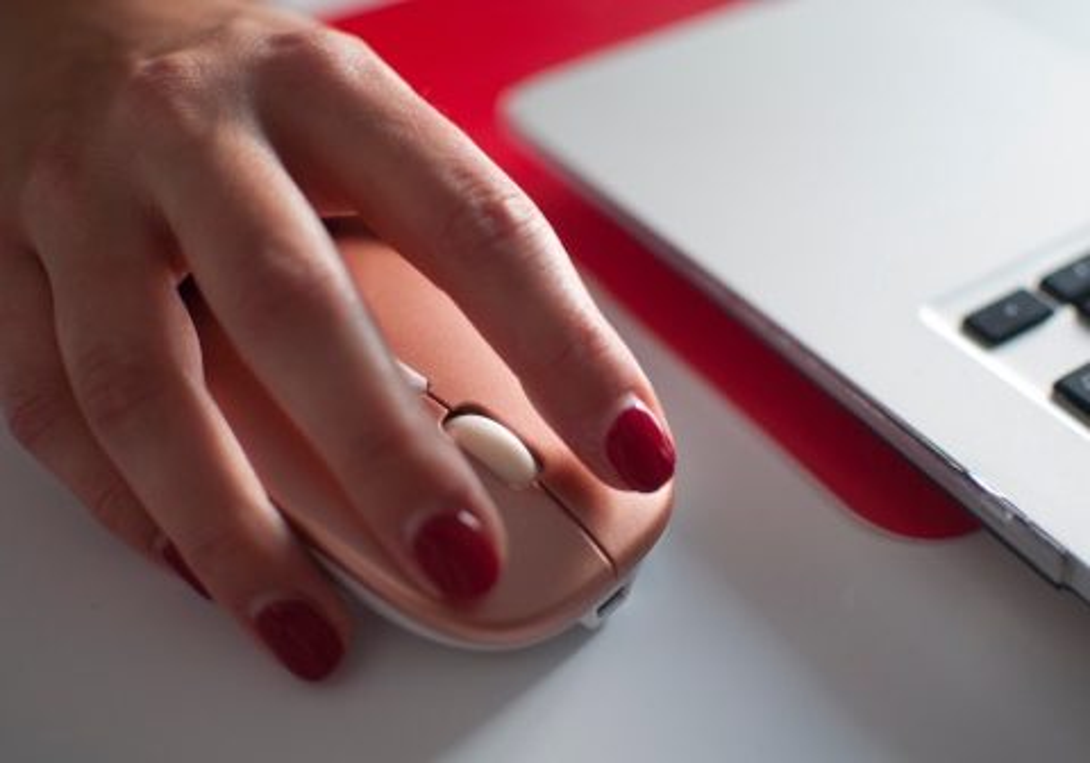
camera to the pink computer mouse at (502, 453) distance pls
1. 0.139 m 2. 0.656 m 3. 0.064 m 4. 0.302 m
4
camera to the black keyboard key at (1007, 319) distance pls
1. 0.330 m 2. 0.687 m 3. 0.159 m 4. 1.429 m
1
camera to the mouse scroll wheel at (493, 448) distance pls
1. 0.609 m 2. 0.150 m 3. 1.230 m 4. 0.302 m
4
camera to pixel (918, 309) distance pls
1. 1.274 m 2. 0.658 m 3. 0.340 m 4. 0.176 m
3
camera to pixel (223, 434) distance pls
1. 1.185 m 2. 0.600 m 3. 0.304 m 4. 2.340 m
3
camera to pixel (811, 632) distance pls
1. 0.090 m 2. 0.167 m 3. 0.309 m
3
